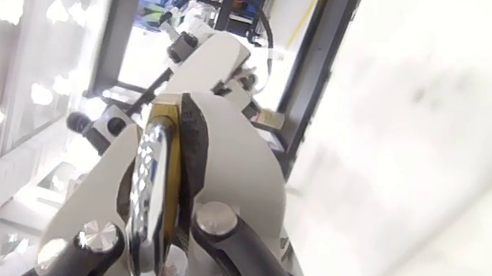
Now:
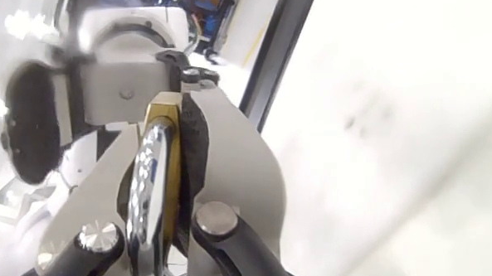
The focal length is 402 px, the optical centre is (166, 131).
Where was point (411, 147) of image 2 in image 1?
[484, 120]
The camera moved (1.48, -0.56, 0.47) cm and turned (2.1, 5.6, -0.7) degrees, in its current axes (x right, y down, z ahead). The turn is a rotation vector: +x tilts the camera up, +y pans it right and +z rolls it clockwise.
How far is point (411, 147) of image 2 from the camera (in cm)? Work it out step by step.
Same point in image 1: (484, 120)
Lens distortion: too large to triangulate
Depth by eye: about 25.3 cm
